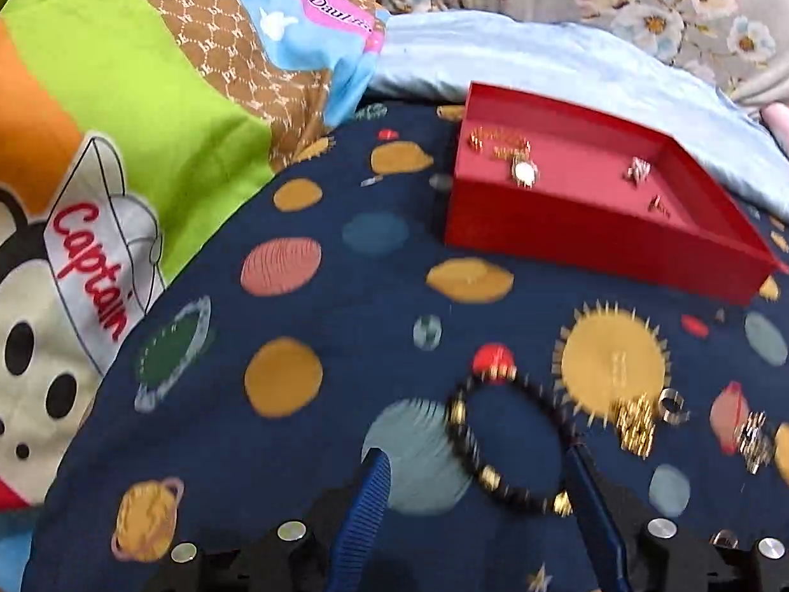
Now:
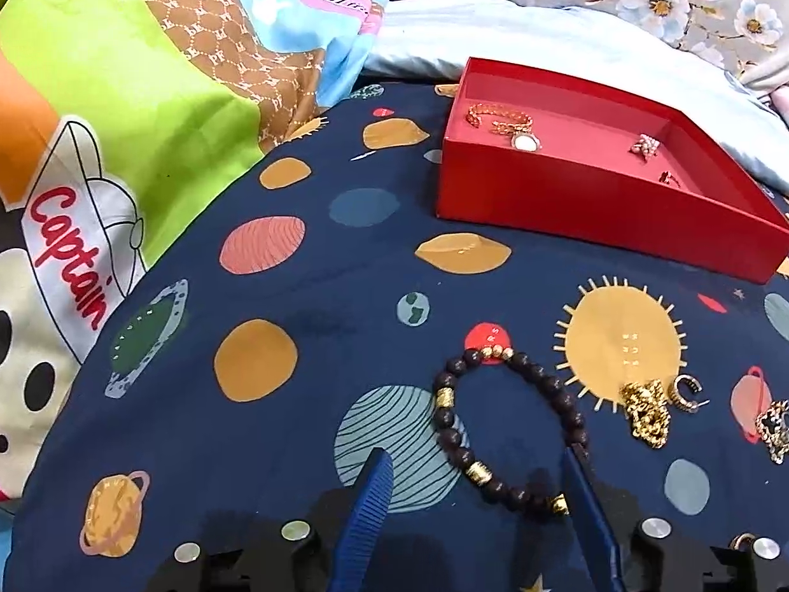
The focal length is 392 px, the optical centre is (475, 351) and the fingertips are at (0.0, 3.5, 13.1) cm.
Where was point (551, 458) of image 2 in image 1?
[552, 465]
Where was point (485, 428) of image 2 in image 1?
[493, 439]
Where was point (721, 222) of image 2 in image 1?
[706, 251]
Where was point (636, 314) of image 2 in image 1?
[625, 336]
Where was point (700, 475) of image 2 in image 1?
[681, 482]
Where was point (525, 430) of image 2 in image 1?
[528, 441]
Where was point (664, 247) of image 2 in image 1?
[653, 275]
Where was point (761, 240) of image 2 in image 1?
[743, 267]
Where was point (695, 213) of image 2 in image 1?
[682, 244]
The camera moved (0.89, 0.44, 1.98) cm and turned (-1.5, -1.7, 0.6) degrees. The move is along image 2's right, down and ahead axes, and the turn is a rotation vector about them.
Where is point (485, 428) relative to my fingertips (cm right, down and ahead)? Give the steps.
Match in image 1: (493, 439)
Lens distortion: too large to triangulate
Depth by eye ≈ 14.2 cm
Right of the camera = (x − centre x) × depth / focal length = (485 − 475) × 14.2 / 392 = 0.4 cm
Down from the camera = (y − centre y) × depth / focal length = (428 − 351) × 14.2 / 392 = 2.8 cm
From the fingertips = (right, down, depth) − fingertips = (0.4, 2.8, 14.2) − (0.0, 3.5, 13.1) = (0.4, -0.7, 1.1) cm
Would closing now pinch that exact spot? maybe
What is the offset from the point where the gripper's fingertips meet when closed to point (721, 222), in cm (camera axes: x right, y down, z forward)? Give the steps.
Match in image 1: (706, 251)
Lens distortion: too large to triangulate
Depth by eye ≈ 19.1 cm
Right of the camera ≈ 14.7 cm
Down from the camera ≈ -7.7 cm
From the fingertips = (right, down, depth) − fingertips = (14.7, -7.7, 19.1) − (0.0, 3.5, 13.1) = (14.7, -11.2, 6.0) cm
Would closing now pinch that exact spot? no
